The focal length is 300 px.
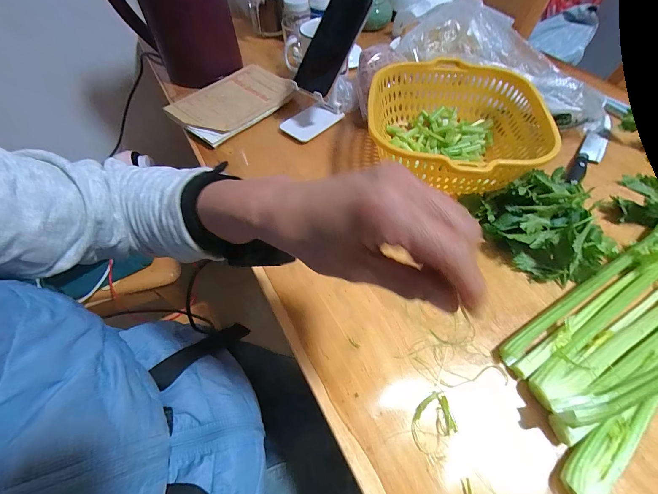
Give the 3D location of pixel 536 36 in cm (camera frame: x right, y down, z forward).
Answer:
(99.2, -100.7, 140.9)

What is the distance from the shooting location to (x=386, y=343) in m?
0.309

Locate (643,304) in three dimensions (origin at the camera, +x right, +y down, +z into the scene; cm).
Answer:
(34.7, 6.3, 32.5)

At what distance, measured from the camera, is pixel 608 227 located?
1.315ft

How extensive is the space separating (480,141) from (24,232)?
0.546 meters

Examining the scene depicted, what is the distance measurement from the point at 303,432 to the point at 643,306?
43.2cm

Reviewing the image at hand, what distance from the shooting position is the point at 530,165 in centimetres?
33.5

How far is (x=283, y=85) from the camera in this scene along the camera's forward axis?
0.578 meters

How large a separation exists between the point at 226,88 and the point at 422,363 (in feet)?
1.925

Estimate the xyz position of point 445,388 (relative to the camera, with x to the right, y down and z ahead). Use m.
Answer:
(0.112, 0.137, 0.285)

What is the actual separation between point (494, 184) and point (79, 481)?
45.9cm

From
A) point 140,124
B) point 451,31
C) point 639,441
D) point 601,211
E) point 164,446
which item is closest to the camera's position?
point 164,446

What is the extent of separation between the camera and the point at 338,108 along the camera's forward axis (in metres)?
0.536

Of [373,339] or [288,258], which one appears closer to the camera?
[288,258]

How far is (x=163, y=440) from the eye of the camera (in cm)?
21.6

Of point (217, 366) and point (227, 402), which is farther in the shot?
point (217, 366)

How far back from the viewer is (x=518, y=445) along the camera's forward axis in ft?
0.857

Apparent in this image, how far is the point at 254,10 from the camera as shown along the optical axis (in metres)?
0.734

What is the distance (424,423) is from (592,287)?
245mm

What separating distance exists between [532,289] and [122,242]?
0.439 meters

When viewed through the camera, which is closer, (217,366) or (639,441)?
(639,441)

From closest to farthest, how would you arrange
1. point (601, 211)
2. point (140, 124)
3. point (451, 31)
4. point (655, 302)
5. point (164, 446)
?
point (164, 446) < point (655, 302) < point (601, 211) < point (451, 31) < point (140, 124)

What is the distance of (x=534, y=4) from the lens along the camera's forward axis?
2.293 feet
